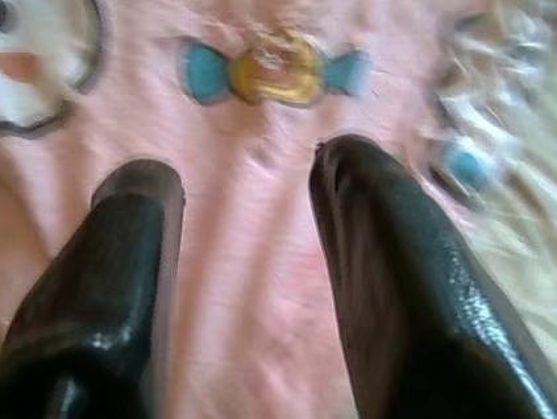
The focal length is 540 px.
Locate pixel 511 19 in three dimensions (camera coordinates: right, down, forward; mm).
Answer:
(172, -140, 409)

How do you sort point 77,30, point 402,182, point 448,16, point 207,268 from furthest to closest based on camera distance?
point 448,16, point 77,30, point 207,268, point 402,182

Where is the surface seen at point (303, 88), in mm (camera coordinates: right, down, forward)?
(16, -82, 368)

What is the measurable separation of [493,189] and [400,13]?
6.04 inches

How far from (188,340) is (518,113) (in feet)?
0.932

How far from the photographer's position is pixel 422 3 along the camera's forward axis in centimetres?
42.5

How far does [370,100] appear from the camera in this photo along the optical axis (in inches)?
14.76

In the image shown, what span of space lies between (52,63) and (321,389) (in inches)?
10.39

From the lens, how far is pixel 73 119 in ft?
1.075

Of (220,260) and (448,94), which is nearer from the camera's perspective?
(220,260)

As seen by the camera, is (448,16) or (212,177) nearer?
(212,177)

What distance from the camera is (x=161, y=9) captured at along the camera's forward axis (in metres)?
0.382

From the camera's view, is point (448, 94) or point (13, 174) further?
point (448, 94)

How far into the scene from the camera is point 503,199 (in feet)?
1.192

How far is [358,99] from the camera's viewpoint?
37.3cm

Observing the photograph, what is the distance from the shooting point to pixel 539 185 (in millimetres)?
372

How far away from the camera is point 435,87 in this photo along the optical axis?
1.275 feet

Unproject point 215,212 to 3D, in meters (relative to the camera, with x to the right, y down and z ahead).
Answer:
(-0.039, 0.002, 0.313)

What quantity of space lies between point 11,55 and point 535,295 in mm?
359

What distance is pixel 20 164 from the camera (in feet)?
1.011

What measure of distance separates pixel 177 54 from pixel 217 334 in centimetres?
20.5

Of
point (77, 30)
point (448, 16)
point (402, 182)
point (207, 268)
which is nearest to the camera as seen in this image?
point (402, 182)

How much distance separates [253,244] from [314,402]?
0.093 metres
